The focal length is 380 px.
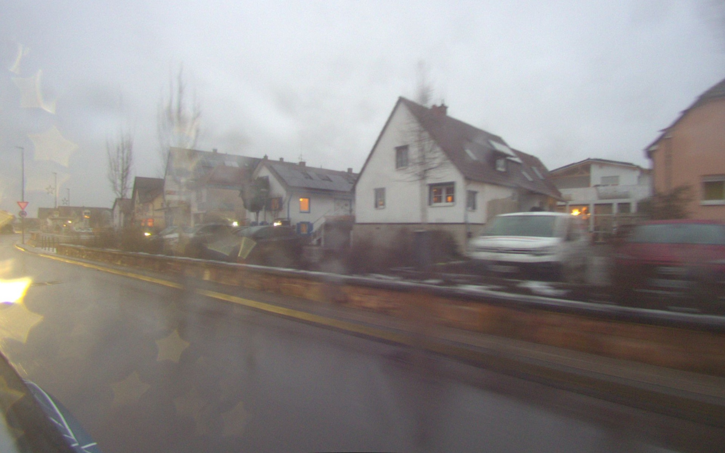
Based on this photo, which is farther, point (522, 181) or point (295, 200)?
point (295, 200)

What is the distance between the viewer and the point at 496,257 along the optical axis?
7294 millimetres

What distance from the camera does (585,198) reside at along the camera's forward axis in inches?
1446

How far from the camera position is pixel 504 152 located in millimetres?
24290

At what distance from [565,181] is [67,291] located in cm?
4904

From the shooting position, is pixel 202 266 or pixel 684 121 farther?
pixel 684 121

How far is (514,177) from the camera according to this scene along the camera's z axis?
84.7 feet

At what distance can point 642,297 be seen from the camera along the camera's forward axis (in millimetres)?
4132

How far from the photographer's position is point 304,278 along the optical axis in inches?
277

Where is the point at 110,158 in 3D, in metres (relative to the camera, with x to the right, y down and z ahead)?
(-11.01, -2.91, 16.83)

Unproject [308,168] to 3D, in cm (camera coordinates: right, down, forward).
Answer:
(-517, -596, 4038)

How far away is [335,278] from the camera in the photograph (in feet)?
24.2

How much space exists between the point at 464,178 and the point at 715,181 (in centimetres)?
1031

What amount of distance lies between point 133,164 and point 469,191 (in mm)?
16884

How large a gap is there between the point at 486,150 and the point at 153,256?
20734 millimetres

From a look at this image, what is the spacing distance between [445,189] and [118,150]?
53.9 feet

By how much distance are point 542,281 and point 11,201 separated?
4300 centimetres

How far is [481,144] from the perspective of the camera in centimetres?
2509

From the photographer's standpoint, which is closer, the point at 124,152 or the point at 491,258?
the point at 491,258

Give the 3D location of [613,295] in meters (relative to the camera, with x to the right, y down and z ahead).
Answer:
(3.16, 0.84, 4.63)

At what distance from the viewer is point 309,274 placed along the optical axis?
730cm

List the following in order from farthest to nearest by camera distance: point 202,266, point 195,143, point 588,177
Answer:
1. point 588,177
2. point 195,143
3. point 202,266

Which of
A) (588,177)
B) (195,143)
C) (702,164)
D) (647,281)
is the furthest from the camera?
(588,177)
